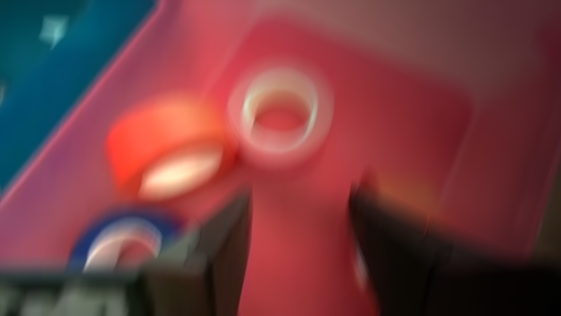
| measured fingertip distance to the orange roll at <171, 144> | 7 cm |
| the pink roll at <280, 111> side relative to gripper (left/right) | left |
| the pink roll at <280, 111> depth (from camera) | 19 cm |
